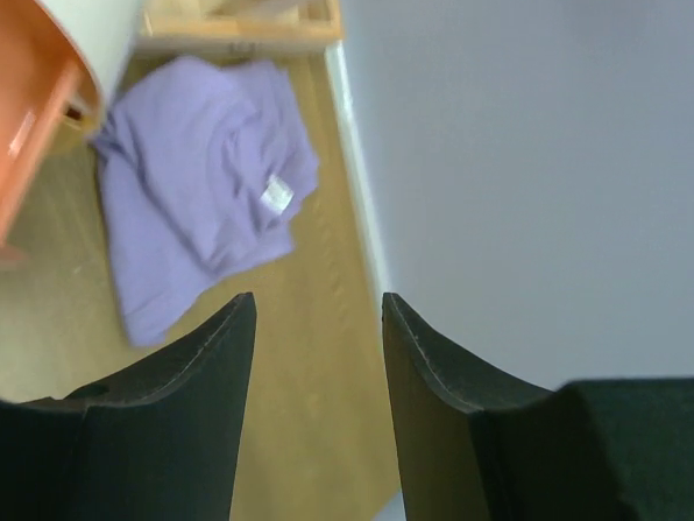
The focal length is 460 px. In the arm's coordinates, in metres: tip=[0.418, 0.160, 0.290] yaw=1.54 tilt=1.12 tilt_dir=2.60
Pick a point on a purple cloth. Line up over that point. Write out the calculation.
Purple cloth: at (199, 145)
Spot straight below the gripper: (71, 282)
Gap right in the picture ~ 0.089 m
Gap up in the picture ~ 0.113 m
Picture right, in the arm's axes = (cos(yaw), sin(yaw)) = (cos(1.54), sin(1.54)) = (0.031, 1.000)
Picture up, in the arm's axes = (-sin(yaw), cos(yaw)) = (-1.000, 0.031)
Move = gap right * picture right + gap up * picture up = 0.089 * (0.031, 1.000) + 0.113 * (-1.000, 0.031) = (-0.110, 0.093) m
New position = tip + move = (0.418, 0.160) + (-0.110, 0.093) = (0.308, 0.253) m
Length of the move = sqrt((-0.110)**2 + 0.093**2) = 0.144 m
Lined up to begin with (within 0.02 m)? 0.144 >= 0.02, so no
